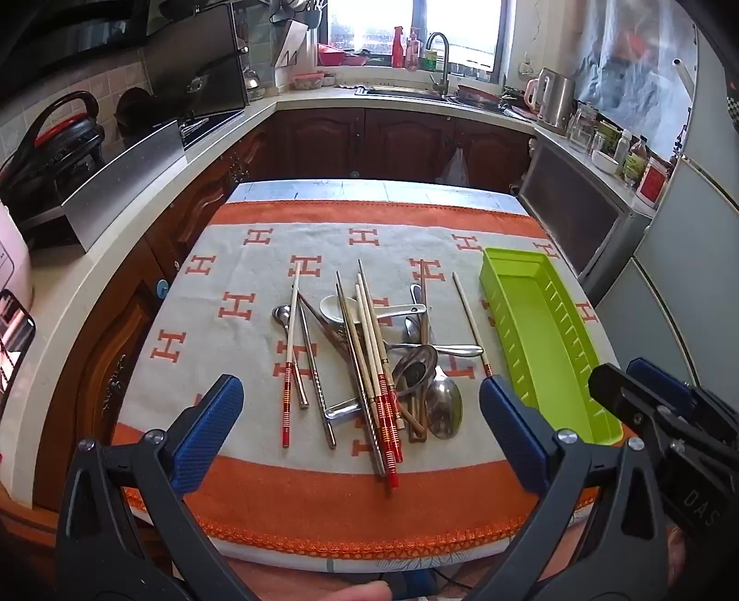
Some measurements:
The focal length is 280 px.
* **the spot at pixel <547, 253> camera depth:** 45 centimetres
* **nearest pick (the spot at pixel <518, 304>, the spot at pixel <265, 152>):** The spot at pixel <518, 304>
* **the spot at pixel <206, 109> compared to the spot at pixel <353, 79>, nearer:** The spot at pixel <206, 109>
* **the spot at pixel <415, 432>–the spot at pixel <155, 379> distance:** 30 centimetres
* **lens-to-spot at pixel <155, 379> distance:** 26 centimetres
